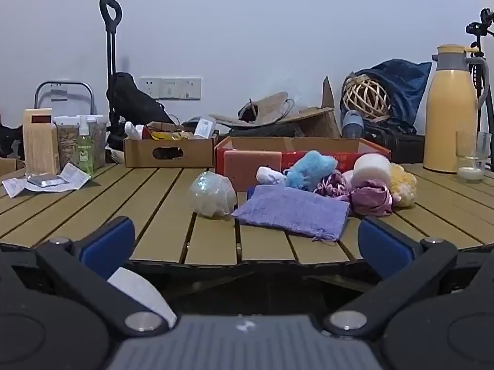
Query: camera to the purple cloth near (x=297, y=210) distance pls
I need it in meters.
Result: It's about 0.423 meters away.
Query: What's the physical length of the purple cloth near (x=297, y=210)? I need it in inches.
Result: 5.0 inches.
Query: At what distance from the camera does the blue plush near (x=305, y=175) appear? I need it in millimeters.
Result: Maybe 515 millimeters.
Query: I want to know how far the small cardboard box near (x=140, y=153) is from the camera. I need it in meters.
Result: The camera is 0.791 meters from the small cardboard box near (x=140, y=153).
